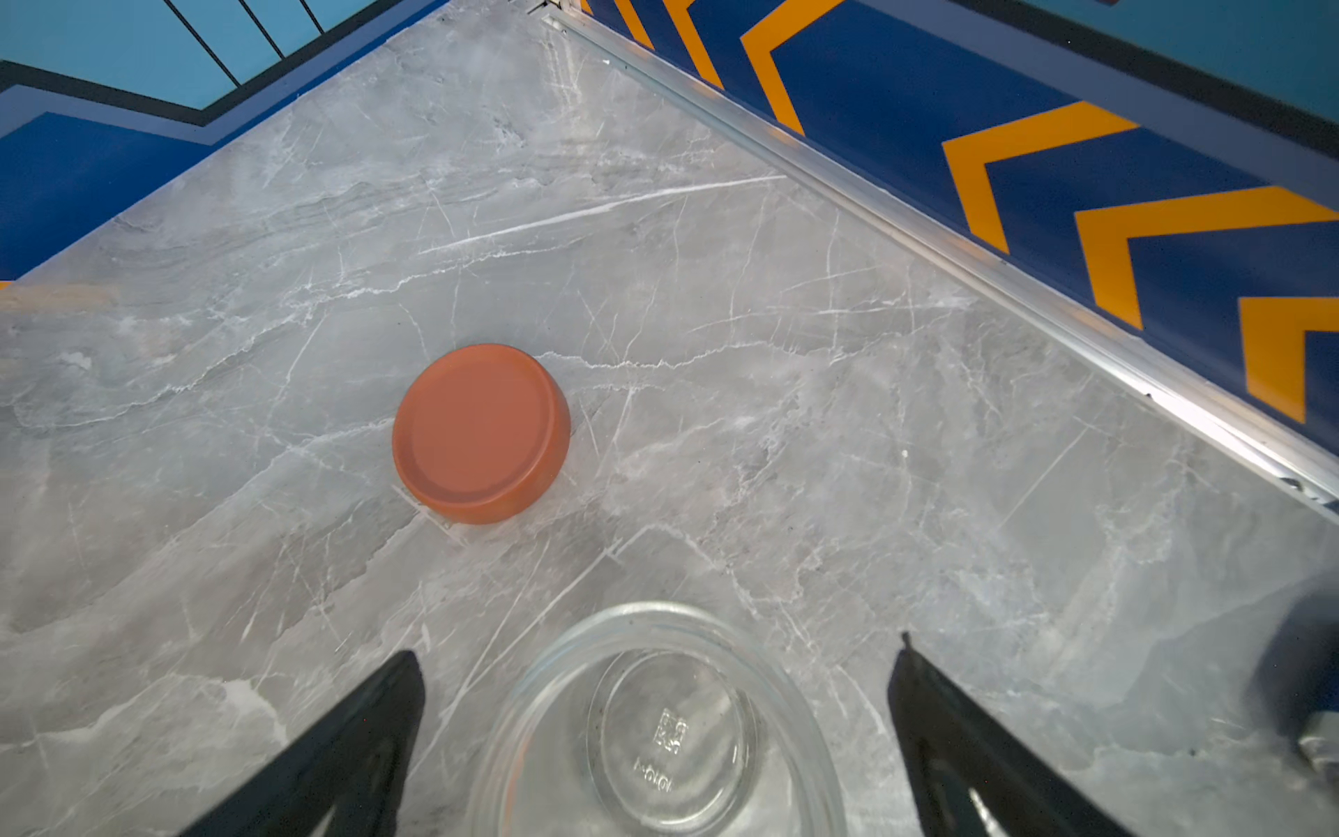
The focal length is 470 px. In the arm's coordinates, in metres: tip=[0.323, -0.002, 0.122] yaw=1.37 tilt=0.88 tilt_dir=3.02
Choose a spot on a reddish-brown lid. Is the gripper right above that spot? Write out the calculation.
Reddish-brown lid: pixel (481, 434)
Going straight down, the gripper lands at: (684, 652)
Error right in the image ~ -0.094 m
Error up in the image ~ 0.087 m
Image right, in the arm's axes = (cos(yaw), sin(yaw)) = (cos(1.37), sin(1.37)) = (0.199, 0.980)
Image up, in the arm's axes = (-sin(yaw), cos(yaw)) = (-0.980, 0.199)
Move = error right * image right + error up * image up = -0.094 * (0.199, 0.980) + 0.087 * (-0.980, 0.199) = (-0.104, -0.075) m
Target = tip + move = (0.323, -0.002) + (-0.104, -0.075) = (0.219, -0.077) m
Distance to move = sqrt((-0.104)**2 + (-0.075)**2) = 0.128 m
Lined up (within 0.02 m)? 0.128 >= 0.02, so no
